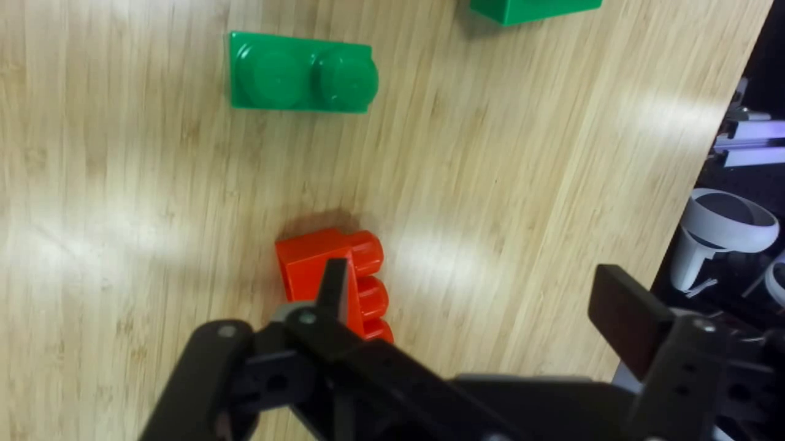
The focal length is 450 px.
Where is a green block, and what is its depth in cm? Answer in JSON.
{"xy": [304, 73], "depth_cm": 18.6}
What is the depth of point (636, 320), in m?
0.133
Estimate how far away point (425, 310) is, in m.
0.322
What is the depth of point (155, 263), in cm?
23.8
